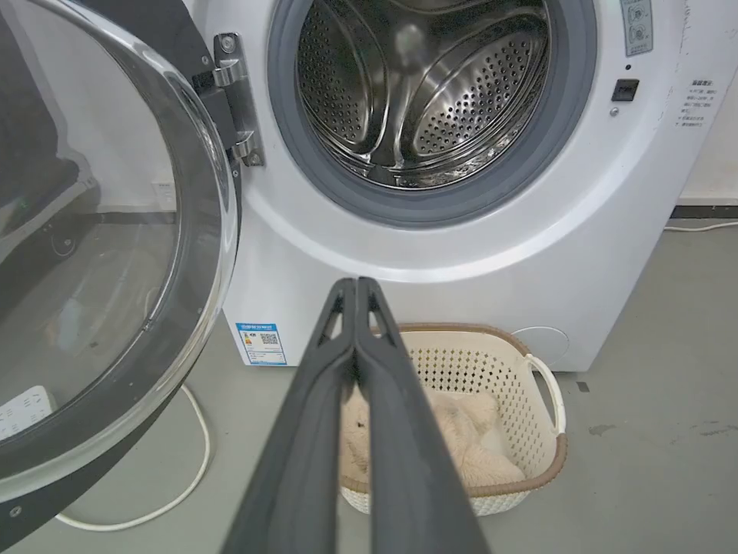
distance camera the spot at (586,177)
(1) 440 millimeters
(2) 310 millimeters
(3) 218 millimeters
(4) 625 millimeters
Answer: (1) 440 millimeters
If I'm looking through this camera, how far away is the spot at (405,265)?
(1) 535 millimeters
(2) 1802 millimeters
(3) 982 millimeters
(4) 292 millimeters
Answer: (1) 535 millimeters
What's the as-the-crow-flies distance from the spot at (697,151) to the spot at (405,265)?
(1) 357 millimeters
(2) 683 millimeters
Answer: (1) 357 millimeters
